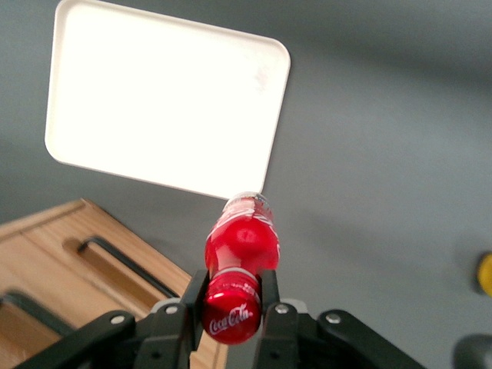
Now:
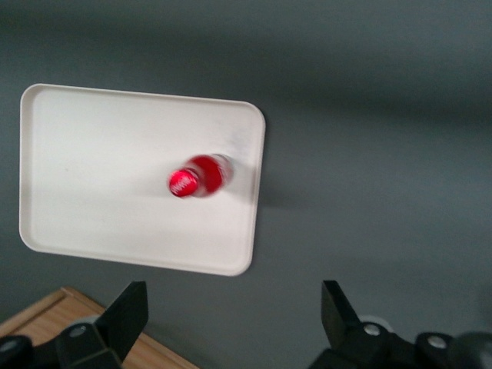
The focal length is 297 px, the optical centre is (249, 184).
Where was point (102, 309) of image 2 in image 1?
[118, 223]
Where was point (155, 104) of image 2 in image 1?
[188, 31]
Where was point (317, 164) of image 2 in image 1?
[332, 108]
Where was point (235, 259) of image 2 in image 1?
[246, 188]
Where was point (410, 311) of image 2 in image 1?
[395, 251]
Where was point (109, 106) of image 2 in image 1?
[143, 28]
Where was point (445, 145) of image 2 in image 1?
[449, 103]
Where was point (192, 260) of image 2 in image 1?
[206, 185]
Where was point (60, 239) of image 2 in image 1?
[83, 153]
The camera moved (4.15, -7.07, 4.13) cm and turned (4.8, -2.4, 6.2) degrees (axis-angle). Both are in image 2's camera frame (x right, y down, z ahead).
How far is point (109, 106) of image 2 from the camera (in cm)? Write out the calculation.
Match in image 1: (143, 28)
Lens distortion: small
Without the rotation = (143, 28) rotated by (-4.8, 2.4, -6.2) degrees = (146, 71)
Shift in x = 146 − 109 = 37 px
Pixels from centre = 146 − 249 = -103 px
Depth = (focal length × move right − pixels from centre × move ahead) ÷ shift = (297 × 4.15 − (-103) × 4.13) ÷ 37 = (1232.55 − (-425.39)) ÷ 37 = 1657.94 ÷ 37 = 44.8 cm
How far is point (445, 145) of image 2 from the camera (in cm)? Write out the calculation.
Match in image 1: (449, 103)
Lens distortion: small
Without the rotation = (449, 103) rotated by (-4.8, 2.4, -6.2) degrees = (454, 105)
Shift in y = 105 − 145 = -40 px
Pixels from centre = 105 − 184 = -79 px
Depth = (focal length × move down − pixels from centre × move ahead) ÷ shift = (297 × (-7.07) − (-79) × 4.13) ÷ (-40) = (-2099.79 − (-326.27)) ÷ (-40) = -1773.52 ÷ (-40) = 44.3 cm
